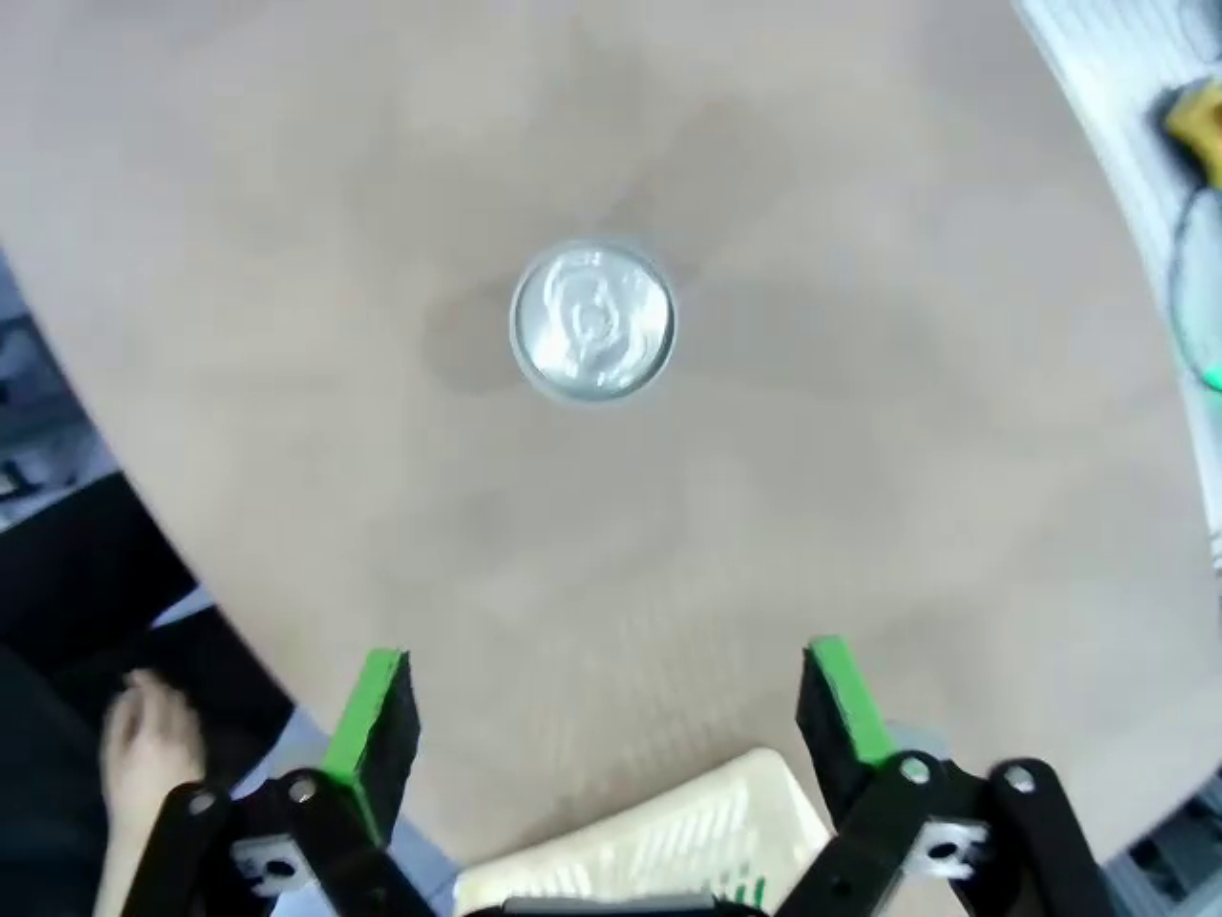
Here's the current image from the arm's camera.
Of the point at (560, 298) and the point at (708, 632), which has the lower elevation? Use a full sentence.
Of the point at (560, 298) and the point at (708, 632), the point at (708, 632) is lower.

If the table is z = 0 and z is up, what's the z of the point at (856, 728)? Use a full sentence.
Relative to the table, the height of the point at (856, 728) is 25.4 cm.

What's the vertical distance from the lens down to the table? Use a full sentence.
The camera is 34.2 cm above the table.

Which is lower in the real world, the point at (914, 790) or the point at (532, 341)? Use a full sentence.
The one that's lower is the point at (532, 341).

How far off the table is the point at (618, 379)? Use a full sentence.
The point at (618, 379) is 12.6 cm above the table.

